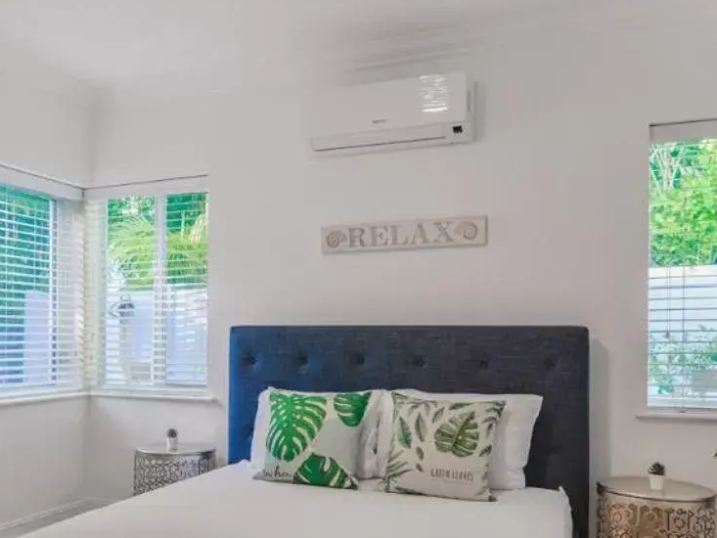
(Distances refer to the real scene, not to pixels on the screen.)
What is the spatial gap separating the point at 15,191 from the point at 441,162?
7.47 ft

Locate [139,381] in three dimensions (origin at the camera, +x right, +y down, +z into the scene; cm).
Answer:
(-133, 68, 452)

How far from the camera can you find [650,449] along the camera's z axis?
138 inches

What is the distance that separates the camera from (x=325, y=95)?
155 inches

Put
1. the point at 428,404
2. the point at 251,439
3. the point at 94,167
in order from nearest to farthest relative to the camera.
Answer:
1. the point at 428,404
2. the point at 251,439
3. the point at 94,167

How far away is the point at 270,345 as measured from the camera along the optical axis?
3.91 metres

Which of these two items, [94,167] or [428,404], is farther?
[94,167]

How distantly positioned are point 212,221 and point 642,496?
2.49m

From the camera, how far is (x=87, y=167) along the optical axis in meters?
4.59

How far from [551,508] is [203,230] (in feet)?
7.89

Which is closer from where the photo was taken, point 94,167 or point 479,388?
point 479,388

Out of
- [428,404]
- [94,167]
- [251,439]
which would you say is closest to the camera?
[428,404]

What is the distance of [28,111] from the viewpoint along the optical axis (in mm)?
4079

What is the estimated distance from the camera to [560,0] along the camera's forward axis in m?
3.64

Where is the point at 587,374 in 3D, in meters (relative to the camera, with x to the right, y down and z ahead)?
(0.95, 0.47, 3.50)

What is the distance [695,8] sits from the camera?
3.61 m

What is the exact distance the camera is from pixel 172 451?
4.00m

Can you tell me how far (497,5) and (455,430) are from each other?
1894 mm

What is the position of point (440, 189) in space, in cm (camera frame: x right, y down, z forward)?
(36, -36, 386)

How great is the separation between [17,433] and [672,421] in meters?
3.17

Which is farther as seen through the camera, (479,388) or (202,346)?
(202,346)

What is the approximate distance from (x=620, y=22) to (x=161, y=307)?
2735 millimetres

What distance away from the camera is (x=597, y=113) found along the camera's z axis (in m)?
3.69
